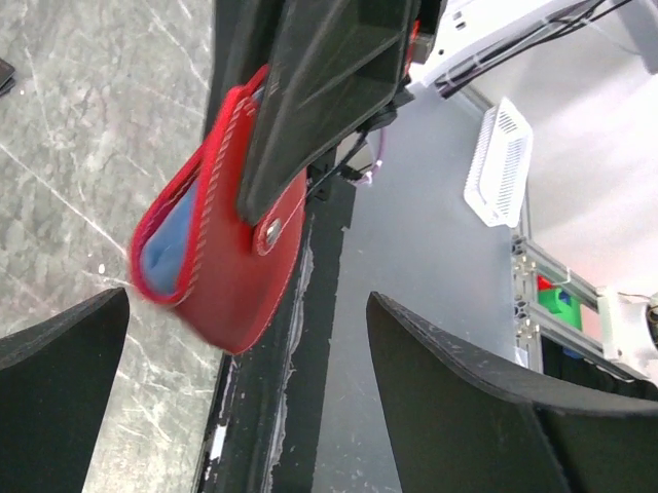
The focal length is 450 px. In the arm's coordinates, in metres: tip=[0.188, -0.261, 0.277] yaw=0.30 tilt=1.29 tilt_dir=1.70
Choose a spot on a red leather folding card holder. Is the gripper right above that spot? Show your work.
Red leather folding card holder: at (212, 266)
Going straight down, the gripper lands at: (244, 301)
Error right in the picture ≈ -0.021 m
Error up in the picture ≈ 0.003 m
Picture right, in the arm's axes = (cos(yaw), sin(yaw)) = (cos(0.30), sin(0.30)) = (0.955, 0.296)
Picture up, in the arm's axes = (-sin(yaw), cos(yaw)) = (-0.296, 0.955)
Move = error right × picture right + error up × picture up = -0.021 × (0.955, 0.296) + 0.003 × (-0.296, 0.955) = (-0.021, -0.003) m
New position = tip + move = (0.188, -0.261) + (-0.021, -0.003) = (0.167, -0.264) m
Length of the move = √((-0.021)² + (-0.003)²) = 0.021 m
Lined up (within 0.02 m)? 0.021 ≥ 0.02, so no
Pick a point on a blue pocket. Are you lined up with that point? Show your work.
Blue pocket: at (163, 252)
Going straight down, the gripper lands at: (244, 301)
Error right in the picture ≈ -0.038 m
Error up in the picture ≈ 0.002 m
Picture right, in the arm's axes = (cos(yaw), sin(yaw)) = (cos(0.30), sin(0.30)) = (0.955, 0.296)
Picture up, in the arm's axes = (-sin(yaw), cos(yaw)) = (-0.296, 0.955)
Move = error right × picture right + error up × picture up = -0.038 × (0.955, 0.296) + 0.002 × (-0.296, 0.955) = (-0.037, -0.009) m
New position = tip + move = (0.188, -0.261) + (-0.037, -0.009) = (0.151, -0.270) m
Length of the move = √((-0.037)² + (-0.009)²) = 0.038 m
Lined up (within 0.02 m)? 0.038 ≥ 0.02, so no
